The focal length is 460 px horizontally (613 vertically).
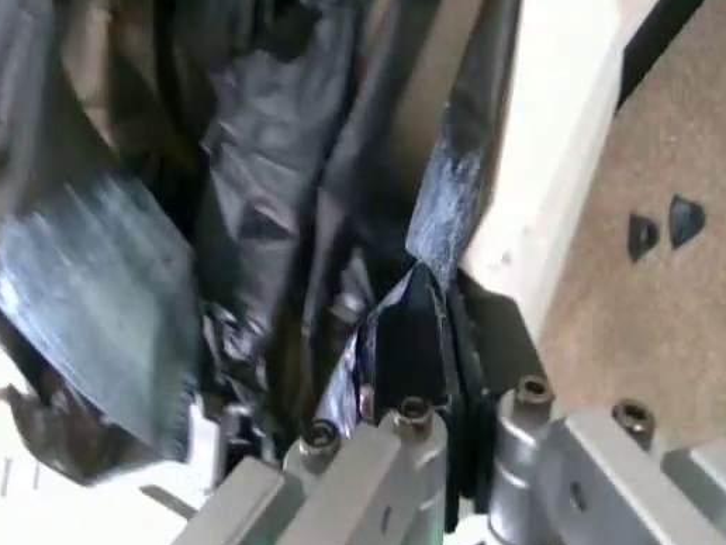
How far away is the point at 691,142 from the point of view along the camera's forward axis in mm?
537

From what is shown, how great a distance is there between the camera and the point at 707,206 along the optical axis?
0.52 metres

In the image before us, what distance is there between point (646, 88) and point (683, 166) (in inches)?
3.94

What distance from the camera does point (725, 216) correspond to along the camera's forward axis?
498mm

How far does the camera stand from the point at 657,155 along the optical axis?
574 millimetres

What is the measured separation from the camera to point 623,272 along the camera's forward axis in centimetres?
60.8

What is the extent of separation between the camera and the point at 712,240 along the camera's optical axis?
0.51 metres

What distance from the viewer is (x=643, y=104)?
595 mm

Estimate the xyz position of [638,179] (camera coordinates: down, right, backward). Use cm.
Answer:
(-9.4, 37.1, -59.8)

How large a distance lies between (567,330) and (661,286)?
153mm

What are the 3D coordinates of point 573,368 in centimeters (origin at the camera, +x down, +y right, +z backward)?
(10.9, 31.9, -67.5)

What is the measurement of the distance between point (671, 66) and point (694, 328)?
25.0 cm

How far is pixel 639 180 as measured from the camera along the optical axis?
0.60 m

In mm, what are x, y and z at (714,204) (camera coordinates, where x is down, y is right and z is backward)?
(-59, 409, -510)

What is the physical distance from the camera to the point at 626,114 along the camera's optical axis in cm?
61.3
